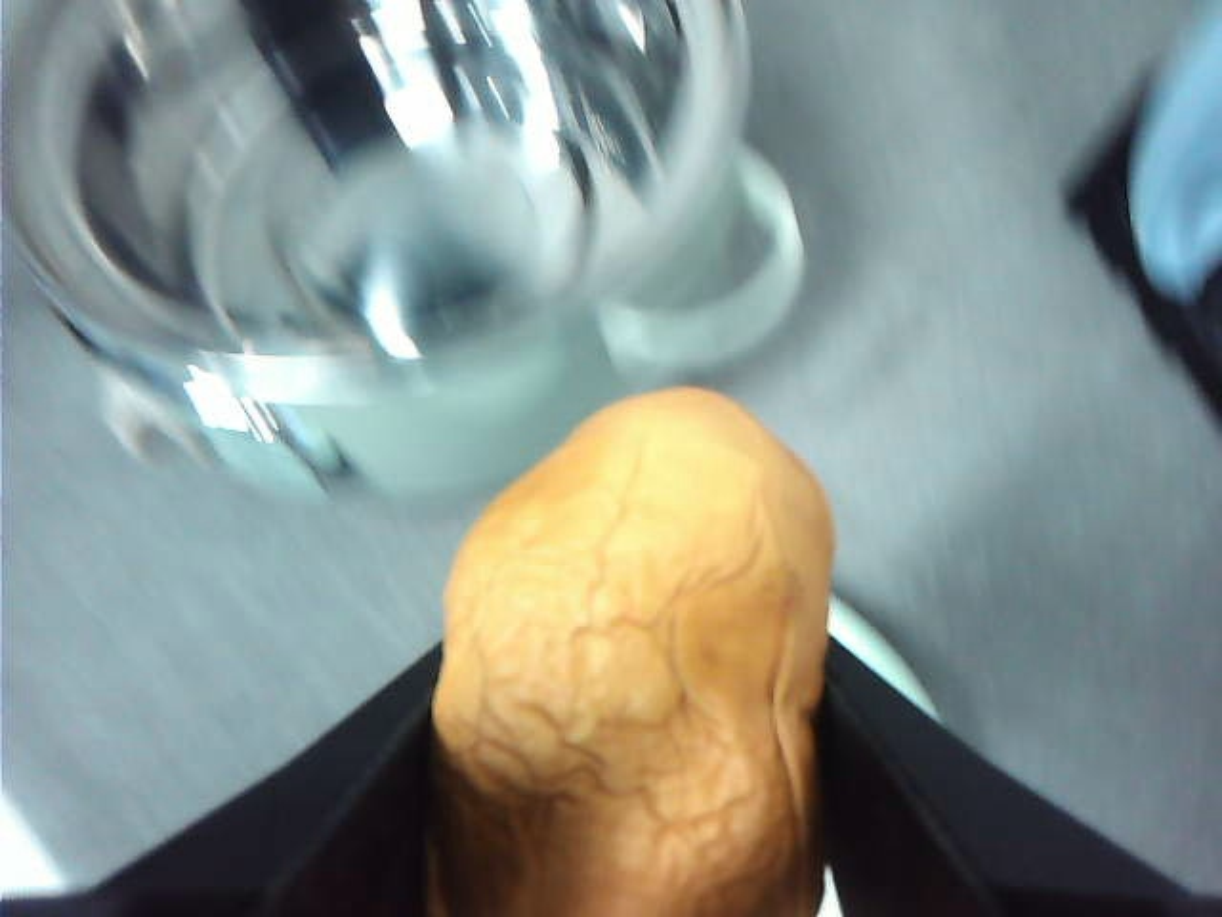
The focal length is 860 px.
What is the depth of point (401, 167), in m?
0.385
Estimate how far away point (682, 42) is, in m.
0.288
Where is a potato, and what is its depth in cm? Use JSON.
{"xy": [631, 688], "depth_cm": 8.3}
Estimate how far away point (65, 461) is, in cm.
37.5
